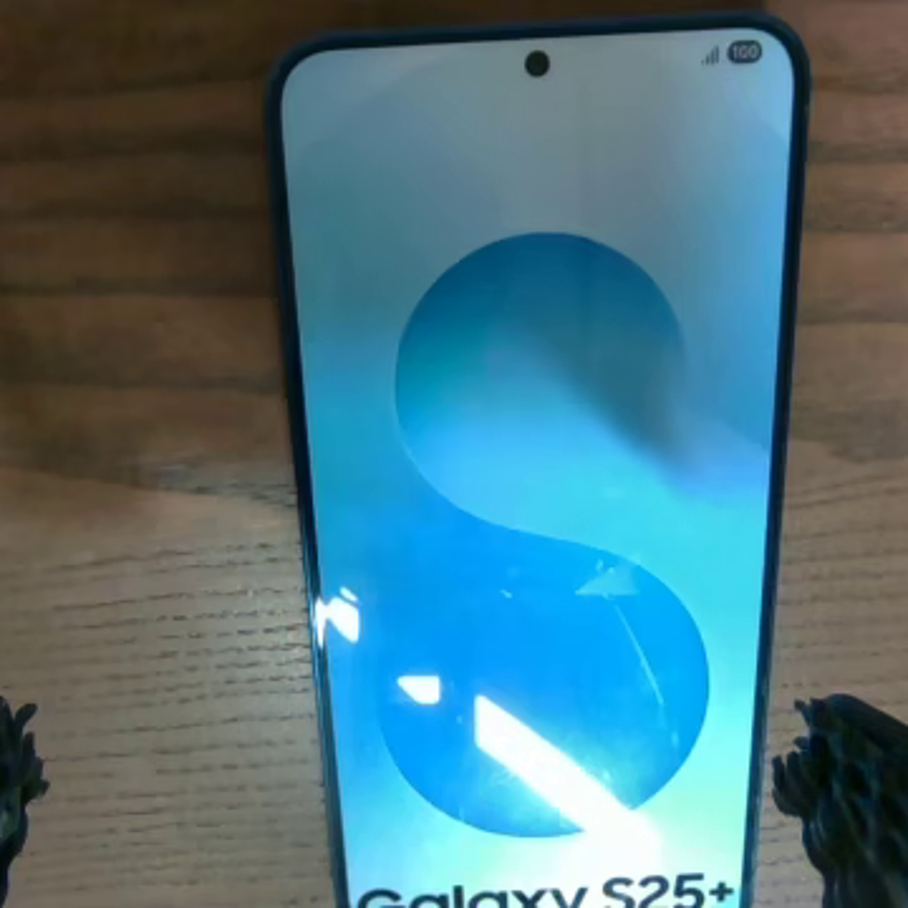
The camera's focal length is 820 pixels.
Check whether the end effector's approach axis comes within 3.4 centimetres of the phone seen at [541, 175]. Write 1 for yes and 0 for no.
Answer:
0
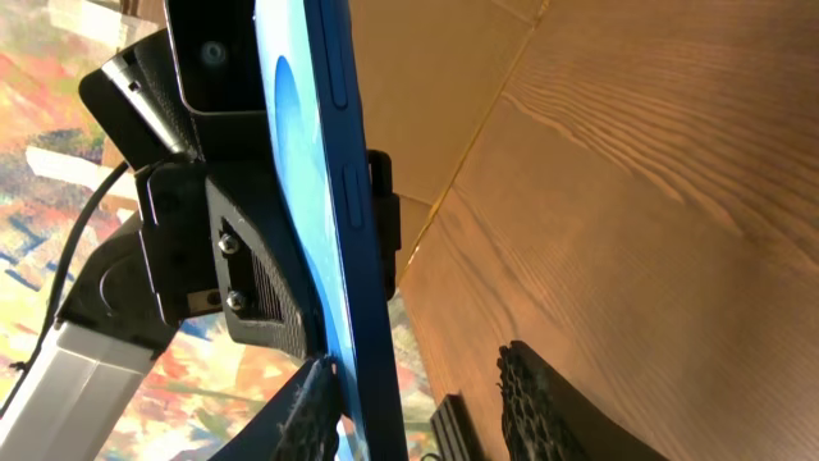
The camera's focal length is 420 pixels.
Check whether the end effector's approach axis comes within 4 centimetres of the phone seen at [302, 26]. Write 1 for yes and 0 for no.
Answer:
0
